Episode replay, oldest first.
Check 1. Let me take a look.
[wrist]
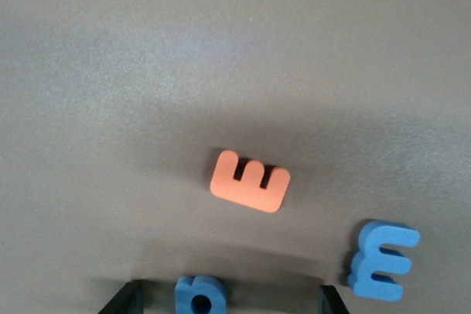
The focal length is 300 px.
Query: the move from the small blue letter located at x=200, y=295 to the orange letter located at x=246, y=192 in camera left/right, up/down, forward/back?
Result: right 2.3 cm; up 5.1 cm; back 1.6 cm
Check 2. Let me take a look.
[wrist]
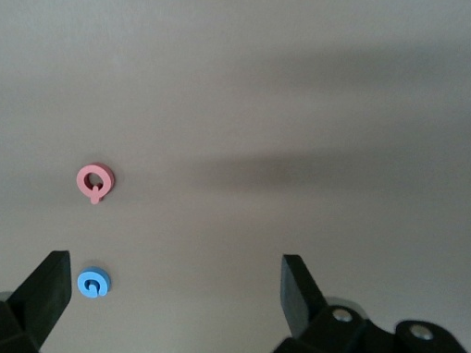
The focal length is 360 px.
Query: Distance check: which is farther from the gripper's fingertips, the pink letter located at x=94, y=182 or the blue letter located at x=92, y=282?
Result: the blue letter
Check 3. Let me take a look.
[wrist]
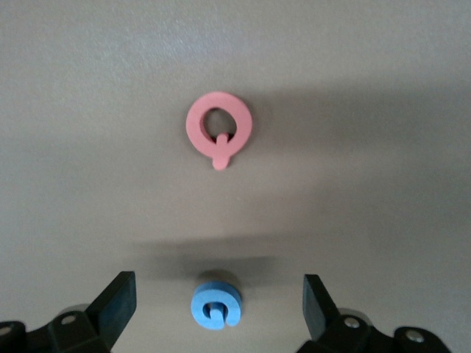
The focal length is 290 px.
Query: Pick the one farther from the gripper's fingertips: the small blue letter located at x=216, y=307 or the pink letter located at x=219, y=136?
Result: the pink letter
